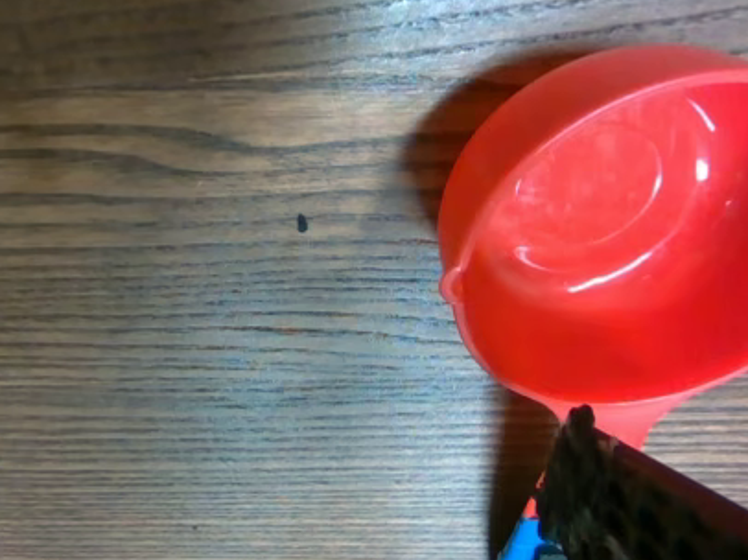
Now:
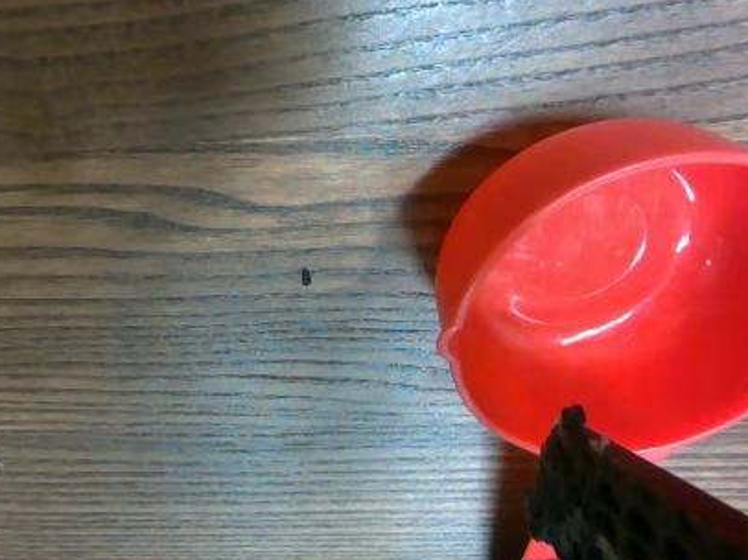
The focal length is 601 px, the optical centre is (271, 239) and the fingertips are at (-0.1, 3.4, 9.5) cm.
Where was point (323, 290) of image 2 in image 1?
[320, 237]
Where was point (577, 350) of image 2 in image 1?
[587, 300]
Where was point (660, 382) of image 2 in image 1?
[675, 330]
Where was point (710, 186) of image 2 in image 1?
[729, 114]
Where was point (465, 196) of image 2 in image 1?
[468, 134]
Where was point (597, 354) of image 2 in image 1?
[609, 303]
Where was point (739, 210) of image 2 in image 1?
out of view
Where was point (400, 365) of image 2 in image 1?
[400, 316]
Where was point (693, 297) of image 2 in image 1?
[711, 239]
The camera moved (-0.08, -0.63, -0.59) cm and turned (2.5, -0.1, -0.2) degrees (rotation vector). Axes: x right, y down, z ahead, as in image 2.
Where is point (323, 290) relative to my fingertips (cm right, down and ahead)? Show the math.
Match in image 1: (320, 237)
Lens distortion: small
Without the rotation = (320, 237) rotated by (-2.5, 0.1, 0.2) degrees = (321, 263)
Disparity in y = 263 - 290 = -27 px
Pixels from centre = 263 - 239 = 24 px
Depth = (focal length * move down - pixels from centre * move ahead) / disparity = (601 * (-0.63) - 24 * (-0.59)) / (-27) = (-378.63 - (-14.16)) / (-27) = -364.47 / (-27) = 13.5 cm
Right of the camera = (x - centre x) * depth / focal length = (323 - 271) * 13.5 / 601 = 1.2 cm
Down from the camera = (y - centre y) * depth / focal length = (290 - 239) * 13.5 / 601 = 1.1 cm
Offset = (right, down, depth) - fingertips = (1.2, 1.1, 13.5) - (-0.1, 3.4, 9.5) = (1.3, -2.3, 4.0) cm
Is that point where the fingertips would close? no
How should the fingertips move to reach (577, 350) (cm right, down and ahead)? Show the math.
Match in image 1: (587, 300)
Lens distortion: small, but the shift is too small to rely on once the turn is undone
Depth: about 12.9 cm
Right of the camera = (x - centre x) * depth / focal length = (577 - 271) * 12.9 / 601 = 6.6 cm
Down from the camera = (y - centre y) * depth / focal length = (350 - 239) * 12.9 / 601 = 2.4 cm
Offset = (right, down, depth) - fingertips = (6.6, 2.4, 12.9) - (-0.1, 3.4, 9.5) = (6.7, -1.0, 3.4) cm
Is that point where the fingertips would close? no
